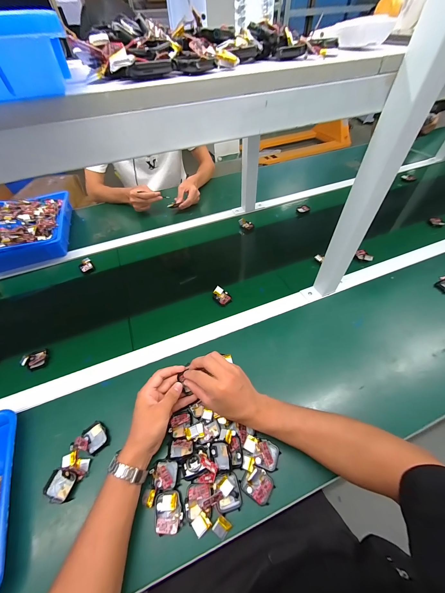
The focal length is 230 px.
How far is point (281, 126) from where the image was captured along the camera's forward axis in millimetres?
276

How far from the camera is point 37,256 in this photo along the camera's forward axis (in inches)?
25.81

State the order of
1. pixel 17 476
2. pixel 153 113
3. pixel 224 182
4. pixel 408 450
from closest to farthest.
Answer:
pixel 153 113 → pixel 408 450 → pixel 17 476 → pixel 224 182

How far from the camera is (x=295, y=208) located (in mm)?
793

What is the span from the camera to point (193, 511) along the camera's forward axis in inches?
12.91

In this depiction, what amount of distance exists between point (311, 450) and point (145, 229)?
838mm

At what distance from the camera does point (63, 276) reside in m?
0.726

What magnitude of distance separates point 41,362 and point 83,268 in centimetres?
27.9

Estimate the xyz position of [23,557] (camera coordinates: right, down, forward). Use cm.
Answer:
(-28.1, 36.9, 31.9)

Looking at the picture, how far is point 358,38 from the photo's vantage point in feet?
0.946

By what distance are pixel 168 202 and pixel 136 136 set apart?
622 millimetres

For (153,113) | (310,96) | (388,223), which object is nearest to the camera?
(153,113)

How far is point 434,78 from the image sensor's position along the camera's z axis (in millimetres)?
260

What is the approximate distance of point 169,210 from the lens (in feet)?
2.717

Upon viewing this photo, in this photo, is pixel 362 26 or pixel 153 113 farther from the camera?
pixel 362 26

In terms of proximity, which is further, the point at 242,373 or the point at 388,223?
the point at 388,223

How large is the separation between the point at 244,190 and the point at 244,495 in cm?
77.9

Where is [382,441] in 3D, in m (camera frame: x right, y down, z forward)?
(0.217, 0.197, 0.307)

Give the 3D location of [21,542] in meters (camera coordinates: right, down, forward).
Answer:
(-0.290, 0.354, 0.325)

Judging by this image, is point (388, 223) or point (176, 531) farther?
point (388, 223)

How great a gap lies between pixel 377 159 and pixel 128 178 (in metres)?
0.935

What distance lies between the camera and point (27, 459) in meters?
0.375

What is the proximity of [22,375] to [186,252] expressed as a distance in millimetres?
932
